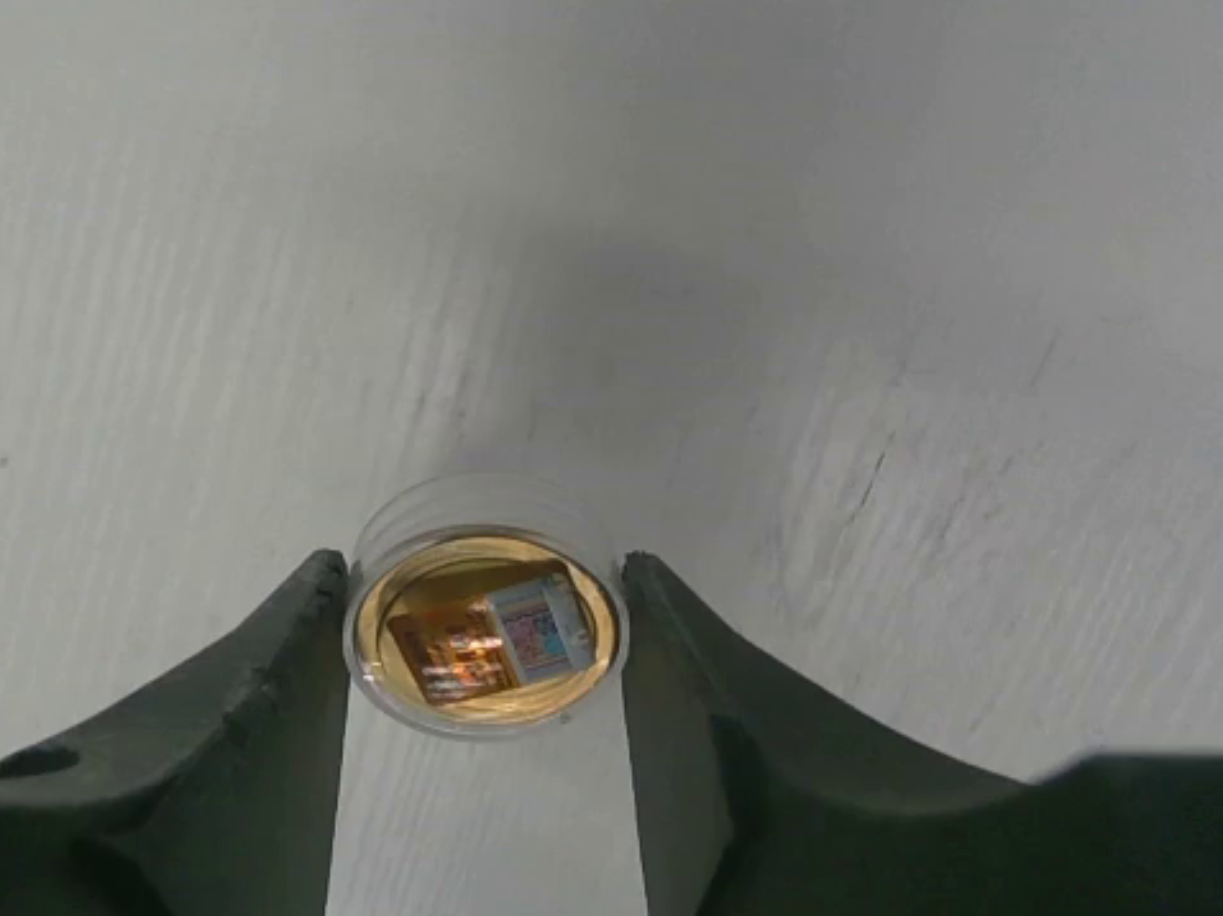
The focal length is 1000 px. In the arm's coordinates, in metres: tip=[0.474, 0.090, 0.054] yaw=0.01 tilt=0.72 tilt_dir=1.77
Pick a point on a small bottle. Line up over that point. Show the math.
Small bottle: at (487, 612)
Spot straight below the gripper: (490, 572)
Error right in the image ≈ 0.002 m
Error up in the image ≈ 0.000 m
Image right, in the arm's axes = (cos(yaw), sin(yaw)) = (cos(0.01), sin(0.01)) = (1.000, 0.010)
Image up, in the arm's axes = (-sin(yaw), cos(yaw)) = (-0.010, 1.000)
Move = error right × image right + error up × image up = 0.002 × (1.000, 0.010) + 0.000 × (-0.010, 1.000) = (0.002, 0.000) m
Goal = tip + move = (0.474, 0.090) + (0.002, 0.000) = (0.476, 0.090) m
Length of the move = √(0.002² + 0.000²) = 0.002 m
Lined up before moving (within 0.02 m)? 0.002 < 0.02, so yes
